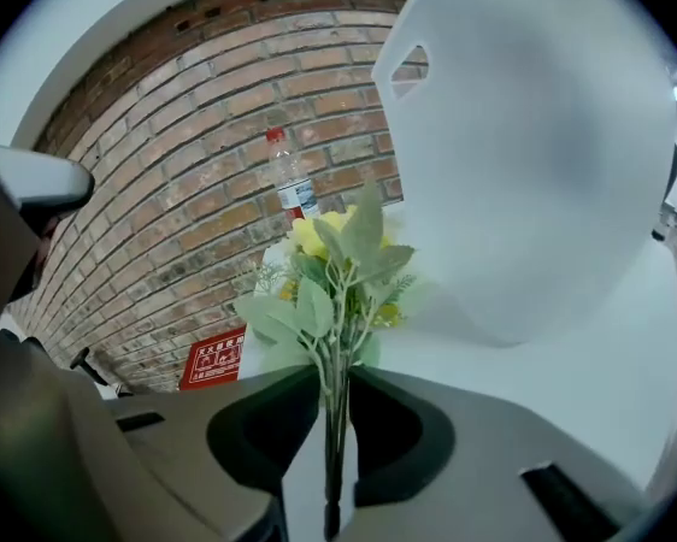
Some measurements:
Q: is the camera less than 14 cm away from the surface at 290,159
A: No
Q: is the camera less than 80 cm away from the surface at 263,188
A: Yes
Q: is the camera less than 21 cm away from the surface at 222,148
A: No
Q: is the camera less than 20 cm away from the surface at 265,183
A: No
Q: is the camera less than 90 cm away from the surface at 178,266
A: Yes
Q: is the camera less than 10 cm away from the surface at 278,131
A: No
